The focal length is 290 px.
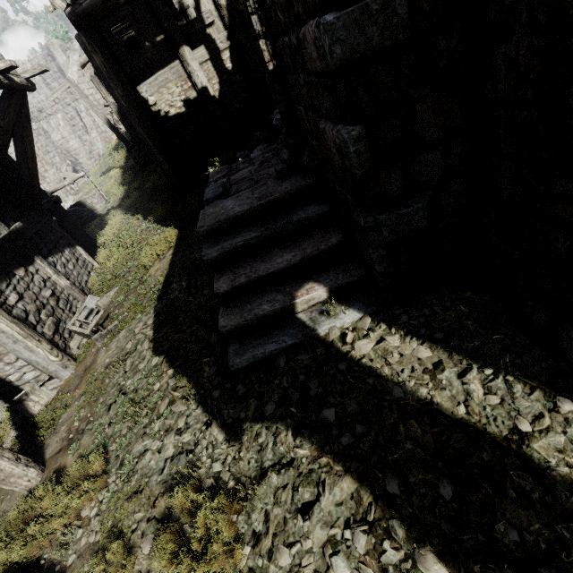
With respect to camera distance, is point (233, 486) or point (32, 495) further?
point (32, 495)

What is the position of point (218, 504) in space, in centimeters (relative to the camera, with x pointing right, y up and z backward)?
(-70, -223, -294)

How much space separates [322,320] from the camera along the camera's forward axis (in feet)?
13.5

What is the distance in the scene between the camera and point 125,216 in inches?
487

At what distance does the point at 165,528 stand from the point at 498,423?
3510mm

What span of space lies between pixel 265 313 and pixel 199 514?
2489 millimetres

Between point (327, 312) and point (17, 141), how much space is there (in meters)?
9.53

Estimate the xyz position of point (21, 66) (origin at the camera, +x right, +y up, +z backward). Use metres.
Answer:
(-28.47, 23.65, -30.83)

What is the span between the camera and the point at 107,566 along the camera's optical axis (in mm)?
3168

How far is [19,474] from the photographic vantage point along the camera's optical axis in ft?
14.4

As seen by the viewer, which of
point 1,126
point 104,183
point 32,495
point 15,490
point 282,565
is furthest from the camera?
point 104,183

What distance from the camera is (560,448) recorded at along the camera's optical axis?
7.69 feet

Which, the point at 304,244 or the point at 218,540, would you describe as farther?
the point at 304,244

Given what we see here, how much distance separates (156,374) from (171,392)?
2.20ft

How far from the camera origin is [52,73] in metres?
32.0

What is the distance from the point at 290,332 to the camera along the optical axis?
4203mm

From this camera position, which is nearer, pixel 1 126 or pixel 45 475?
pixel 45 475

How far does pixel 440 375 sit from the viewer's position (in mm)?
3072

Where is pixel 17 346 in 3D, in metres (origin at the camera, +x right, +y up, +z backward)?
(-5.25, -1.18, -5.59)

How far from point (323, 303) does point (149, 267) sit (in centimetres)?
576

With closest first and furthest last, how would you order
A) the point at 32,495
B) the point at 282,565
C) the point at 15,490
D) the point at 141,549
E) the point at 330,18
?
1. the point at 330,18
2. the point at 282,565
3. the point at 141,549
4. the point at 32,495
5. the point at 15,490

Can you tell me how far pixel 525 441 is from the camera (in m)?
2.46

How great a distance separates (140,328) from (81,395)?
1.61m
